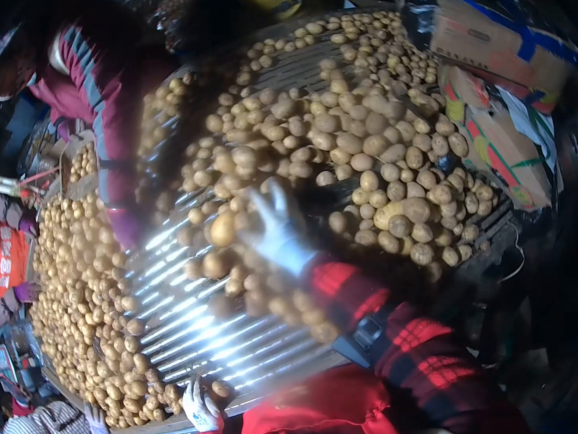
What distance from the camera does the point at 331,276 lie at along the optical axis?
352 mm

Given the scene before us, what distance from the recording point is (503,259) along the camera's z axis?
1.013 m

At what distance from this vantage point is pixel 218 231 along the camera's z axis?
47.9 centimetres

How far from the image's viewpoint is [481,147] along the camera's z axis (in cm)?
41.9

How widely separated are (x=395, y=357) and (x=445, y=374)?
0.280ft

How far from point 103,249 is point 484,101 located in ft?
3.376

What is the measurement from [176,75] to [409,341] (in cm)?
92.5

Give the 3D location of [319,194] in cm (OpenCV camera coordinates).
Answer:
(6.7, -5.2, 54.1)

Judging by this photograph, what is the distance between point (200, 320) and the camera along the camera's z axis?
20.62 inches

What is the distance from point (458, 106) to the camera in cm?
41.9

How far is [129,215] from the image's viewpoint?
0.583 metres

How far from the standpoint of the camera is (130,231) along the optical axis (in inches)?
22.76

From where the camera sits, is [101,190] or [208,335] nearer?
[101,190]

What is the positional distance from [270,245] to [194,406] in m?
0.424

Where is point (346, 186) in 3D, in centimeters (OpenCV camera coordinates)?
(13.0, -7.0, 54.1)

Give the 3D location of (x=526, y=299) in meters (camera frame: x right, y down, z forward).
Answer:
(1.631, 0.497, 0.977)

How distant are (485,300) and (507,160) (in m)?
1.064

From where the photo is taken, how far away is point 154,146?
24.34 inches

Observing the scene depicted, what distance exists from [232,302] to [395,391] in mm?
409
